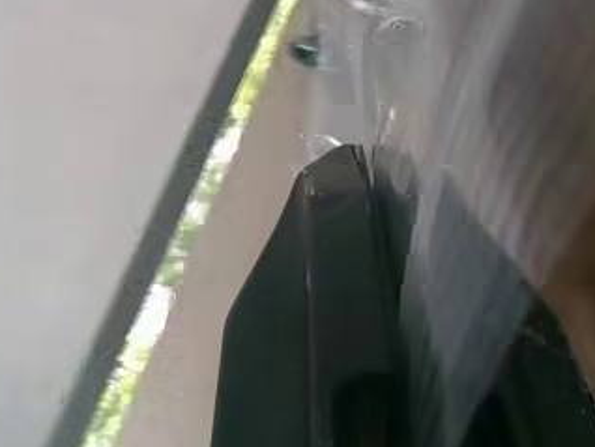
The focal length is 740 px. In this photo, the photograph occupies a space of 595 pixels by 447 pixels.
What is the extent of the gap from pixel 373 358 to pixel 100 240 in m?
0.673

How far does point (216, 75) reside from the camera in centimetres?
72.0

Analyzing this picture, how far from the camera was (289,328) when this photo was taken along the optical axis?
67mm

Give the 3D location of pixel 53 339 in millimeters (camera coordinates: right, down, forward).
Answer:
(-231, 108, 715)

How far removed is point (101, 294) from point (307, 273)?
68.1 centimetres

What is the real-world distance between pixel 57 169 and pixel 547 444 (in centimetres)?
66.4

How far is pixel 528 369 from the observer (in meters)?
0.067

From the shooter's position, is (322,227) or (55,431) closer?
(322,227)

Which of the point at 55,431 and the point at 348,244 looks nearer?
the point at 348,244

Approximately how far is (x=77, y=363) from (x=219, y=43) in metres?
0.340

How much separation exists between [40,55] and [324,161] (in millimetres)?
626

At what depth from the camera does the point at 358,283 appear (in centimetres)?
7.0

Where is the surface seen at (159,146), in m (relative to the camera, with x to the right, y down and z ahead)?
(-0.133, -0.075, 0.712)

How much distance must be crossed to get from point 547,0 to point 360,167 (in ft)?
0.093

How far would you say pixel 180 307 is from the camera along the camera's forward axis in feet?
1.641

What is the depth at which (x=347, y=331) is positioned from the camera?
0.066 metres

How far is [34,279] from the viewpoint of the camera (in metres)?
0.696

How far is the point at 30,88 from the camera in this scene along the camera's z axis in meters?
0.655

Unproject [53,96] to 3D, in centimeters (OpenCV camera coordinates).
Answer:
(-22.2, -11.6, 66.1)

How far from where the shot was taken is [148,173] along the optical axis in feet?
2.339
